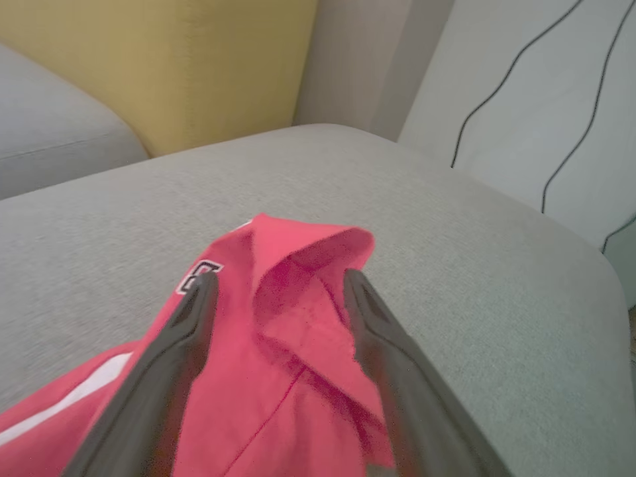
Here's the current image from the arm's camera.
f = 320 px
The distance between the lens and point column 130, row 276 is 0.194 m.
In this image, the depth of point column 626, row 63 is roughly 0.597 m.
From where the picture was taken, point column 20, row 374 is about 0.130 m away.
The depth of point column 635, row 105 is 0.610 m.
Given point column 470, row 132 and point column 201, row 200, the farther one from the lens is point column 470, row 132.
